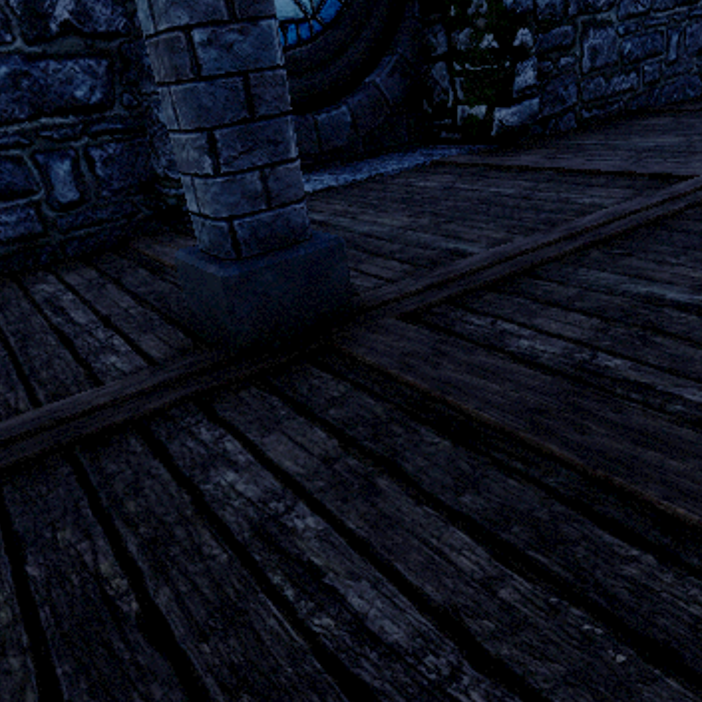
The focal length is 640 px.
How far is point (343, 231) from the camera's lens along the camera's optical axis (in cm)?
422

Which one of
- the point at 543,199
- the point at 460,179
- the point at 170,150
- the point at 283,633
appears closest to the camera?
the point at 283,633

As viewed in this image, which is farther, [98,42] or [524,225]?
[98,42]

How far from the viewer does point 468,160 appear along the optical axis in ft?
19.5

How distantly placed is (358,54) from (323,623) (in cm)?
646

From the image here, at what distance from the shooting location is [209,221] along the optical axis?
7.92ft

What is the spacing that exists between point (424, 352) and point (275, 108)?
1.02 meters

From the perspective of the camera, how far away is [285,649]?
120 cm

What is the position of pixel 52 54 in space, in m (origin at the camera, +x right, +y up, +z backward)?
(-1.96, 1.93, -4.31)

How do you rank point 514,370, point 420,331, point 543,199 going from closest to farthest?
point 514,370, point 420,331, point 543,199

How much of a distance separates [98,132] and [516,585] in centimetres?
440

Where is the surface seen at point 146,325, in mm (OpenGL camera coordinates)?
(-974, 113, -3032)

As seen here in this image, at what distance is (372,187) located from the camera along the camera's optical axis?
5.53 metres

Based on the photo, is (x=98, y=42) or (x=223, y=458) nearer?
(x=223, y=458)

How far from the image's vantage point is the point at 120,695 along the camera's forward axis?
115 centimetres

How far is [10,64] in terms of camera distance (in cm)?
419

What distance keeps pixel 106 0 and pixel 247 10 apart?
2826 millimetres

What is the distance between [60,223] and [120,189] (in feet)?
1.61

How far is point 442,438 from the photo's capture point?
182 cm

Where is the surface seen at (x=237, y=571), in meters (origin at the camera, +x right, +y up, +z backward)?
(-0.26, -0.51, -1.42)

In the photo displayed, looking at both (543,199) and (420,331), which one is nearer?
(420,331)

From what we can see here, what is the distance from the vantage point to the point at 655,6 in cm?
740

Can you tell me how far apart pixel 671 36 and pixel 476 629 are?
334 inches
